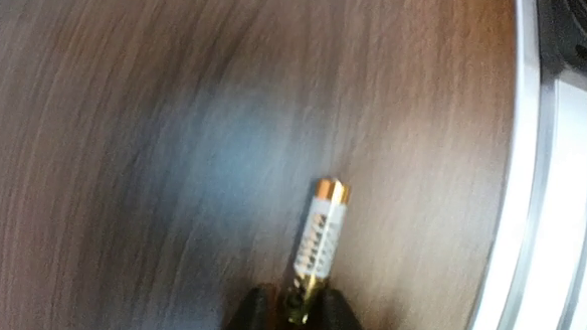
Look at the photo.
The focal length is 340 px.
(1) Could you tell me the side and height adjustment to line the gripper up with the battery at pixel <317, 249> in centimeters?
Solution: 0.6 to the right / 1.6 up
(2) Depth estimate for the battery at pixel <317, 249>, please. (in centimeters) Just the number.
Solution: 9.4
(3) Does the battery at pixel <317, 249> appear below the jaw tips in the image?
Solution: no
